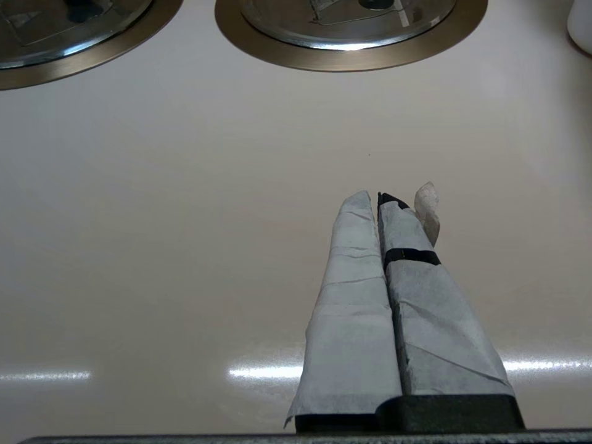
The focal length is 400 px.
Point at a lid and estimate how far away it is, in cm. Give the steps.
Pixel: (348, 25)
Endpoints: (252, 25), (435, 25)
Span in the image = 435 - 252 = 183 px
Physical span: about 19.3 cm
Distance from the camera = focal length * physical span / span in the image = 400 * 19.3 / 183 = 42.2 cm
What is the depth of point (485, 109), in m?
0.34
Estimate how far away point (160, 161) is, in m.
0.32
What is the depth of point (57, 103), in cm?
37.0
